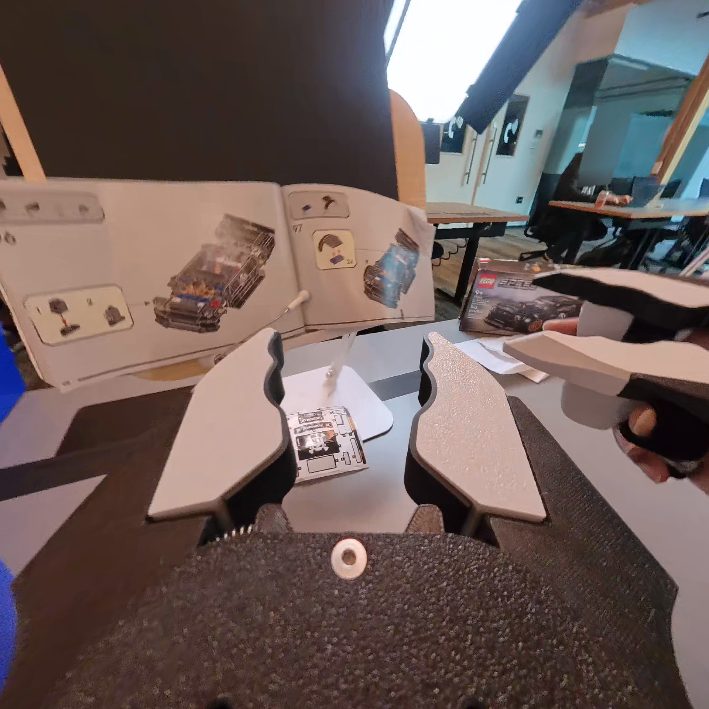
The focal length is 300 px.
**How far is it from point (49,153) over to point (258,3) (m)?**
That's roughly 0.189 m.

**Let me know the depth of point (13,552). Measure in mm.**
260 mm from the camera.

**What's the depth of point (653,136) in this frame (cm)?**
420.2 cm or so.

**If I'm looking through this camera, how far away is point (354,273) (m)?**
0.272 m from the camera.

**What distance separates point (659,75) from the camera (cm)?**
448.8 cm.

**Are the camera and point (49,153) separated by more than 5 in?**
Yes.

